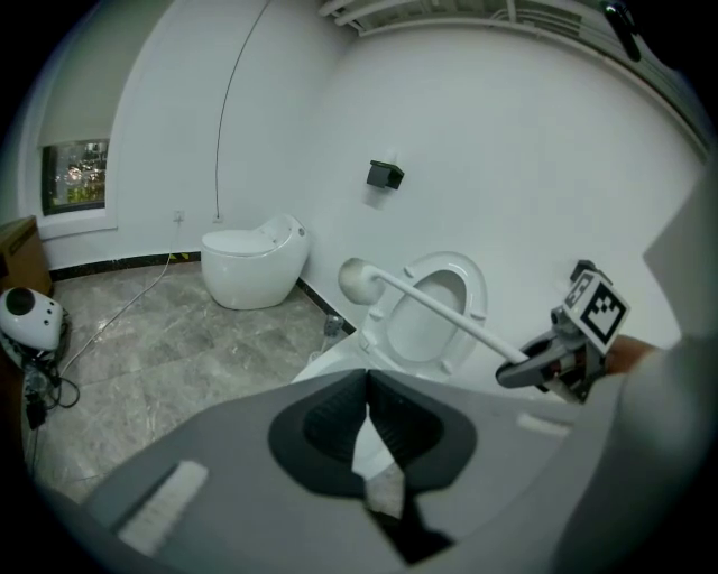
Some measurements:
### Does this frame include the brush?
yep

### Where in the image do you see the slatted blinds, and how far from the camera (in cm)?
I don't see any slatted blinds in this image.

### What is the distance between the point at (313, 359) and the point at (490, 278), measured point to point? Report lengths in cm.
103.7cm

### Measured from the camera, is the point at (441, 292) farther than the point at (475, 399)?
yep

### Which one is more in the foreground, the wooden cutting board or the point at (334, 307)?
I don't see a wooden cutting board.

